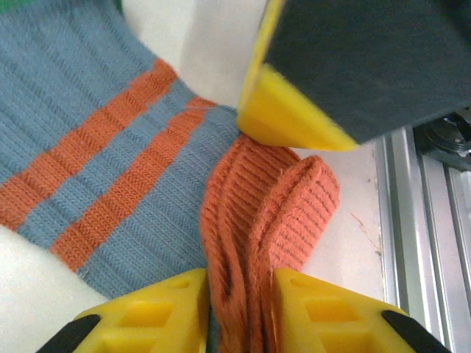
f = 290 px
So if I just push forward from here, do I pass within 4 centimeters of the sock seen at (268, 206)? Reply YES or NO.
YES
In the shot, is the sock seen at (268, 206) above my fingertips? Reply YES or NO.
YES
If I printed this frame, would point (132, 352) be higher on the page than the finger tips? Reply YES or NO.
NO
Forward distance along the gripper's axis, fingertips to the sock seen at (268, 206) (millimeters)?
Roughly 13 millimeters
